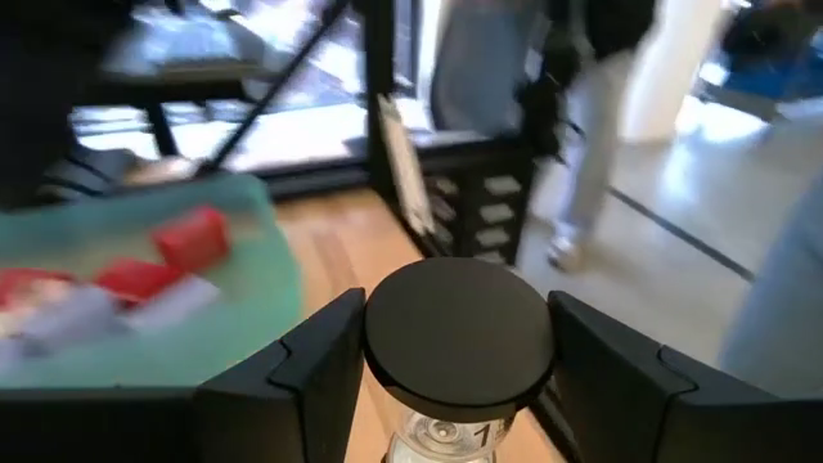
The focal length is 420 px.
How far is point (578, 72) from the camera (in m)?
0.535
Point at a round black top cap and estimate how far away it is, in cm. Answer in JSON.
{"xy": [386, 374], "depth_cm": 8.7}
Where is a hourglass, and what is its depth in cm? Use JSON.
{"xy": [457, 341], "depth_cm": 9.2}
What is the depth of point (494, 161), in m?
0.581
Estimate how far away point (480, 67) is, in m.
1.404
